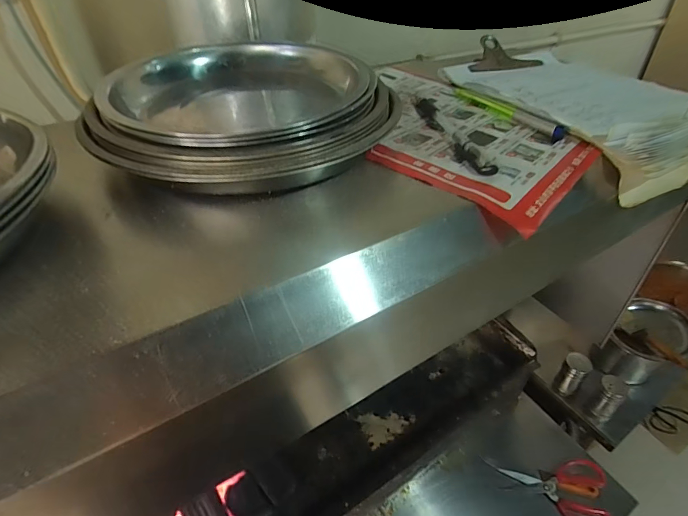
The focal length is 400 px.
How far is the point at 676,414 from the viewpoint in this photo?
0.84m

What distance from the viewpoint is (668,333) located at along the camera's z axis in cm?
72.6

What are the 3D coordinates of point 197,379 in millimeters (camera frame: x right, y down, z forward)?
(-63, 53, 182)

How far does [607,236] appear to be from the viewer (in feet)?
1.09

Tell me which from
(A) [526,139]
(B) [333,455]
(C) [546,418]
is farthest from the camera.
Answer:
(C) [546,418]

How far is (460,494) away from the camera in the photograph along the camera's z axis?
27.24 inches

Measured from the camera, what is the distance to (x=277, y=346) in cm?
19.4

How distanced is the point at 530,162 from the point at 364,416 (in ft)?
1.86

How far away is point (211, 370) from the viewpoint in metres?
0.18

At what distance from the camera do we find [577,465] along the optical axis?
2.140 feet

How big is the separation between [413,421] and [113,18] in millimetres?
767

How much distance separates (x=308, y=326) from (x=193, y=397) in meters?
0.06

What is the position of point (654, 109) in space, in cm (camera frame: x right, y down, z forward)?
(28.3, -13.6, 33.3)

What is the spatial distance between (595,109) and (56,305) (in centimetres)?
41.3

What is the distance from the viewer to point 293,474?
23.62 inches

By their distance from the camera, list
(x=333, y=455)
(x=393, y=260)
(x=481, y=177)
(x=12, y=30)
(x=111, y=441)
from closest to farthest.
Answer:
(x=111, y=441) → (x=393, y=260) → (x=481, y=177) → (x=12, y=30) → (x=333, y=455)

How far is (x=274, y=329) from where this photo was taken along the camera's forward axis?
0.640 ft

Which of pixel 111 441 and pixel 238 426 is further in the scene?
pixel 238 426

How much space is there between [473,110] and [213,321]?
31.0 centimetres

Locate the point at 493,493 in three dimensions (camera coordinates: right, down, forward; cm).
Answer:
(26.2, 40.9, 66.7)

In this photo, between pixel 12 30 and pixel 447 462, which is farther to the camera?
pixel 447 462

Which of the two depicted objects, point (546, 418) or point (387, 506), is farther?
point (546, 418)

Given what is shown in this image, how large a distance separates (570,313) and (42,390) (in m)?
0.68
